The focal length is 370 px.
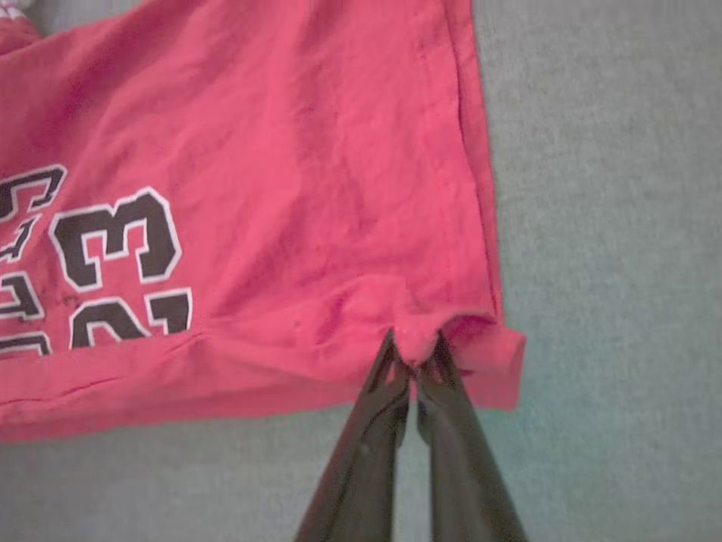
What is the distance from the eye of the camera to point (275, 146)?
175 mm

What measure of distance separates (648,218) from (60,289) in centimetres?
28.1

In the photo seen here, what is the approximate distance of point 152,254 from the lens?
0.194m

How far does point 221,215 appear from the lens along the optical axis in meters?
0.183

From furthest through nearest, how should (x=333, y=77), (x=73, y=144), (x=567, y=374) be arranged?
1. (x=73, y=144)
2. (x=333, y=77)
3. (x=567, y=374)

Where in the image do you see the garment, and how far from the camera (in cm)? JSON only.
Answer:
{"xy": [261, 189], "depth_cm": 17.7}

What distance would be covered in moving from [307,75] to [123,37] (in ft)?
0.329

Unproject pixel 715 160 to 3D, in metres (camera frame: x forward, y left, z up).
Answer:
(0.129, -0.138, 0.043)

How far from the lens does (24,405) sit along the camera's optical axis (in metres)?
0.188

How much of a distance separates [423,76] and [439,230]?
69 millimetres

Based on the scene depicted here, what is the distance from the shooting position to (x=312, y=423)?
0.175m

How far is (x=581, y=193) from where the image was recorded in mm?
143

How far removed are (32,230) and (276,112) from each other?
0.147 metres

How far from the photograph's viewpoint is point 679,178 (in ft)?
0.434

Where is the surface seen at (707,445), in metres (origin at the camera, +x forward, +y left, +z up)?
(0.122, -0.128, -0.065)

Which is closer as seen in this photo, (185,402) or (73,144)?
(185,402)

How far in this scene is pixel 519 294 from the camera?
14.7 cm

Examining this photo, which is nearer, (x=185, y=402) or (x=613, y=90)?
(x=613, y=90)
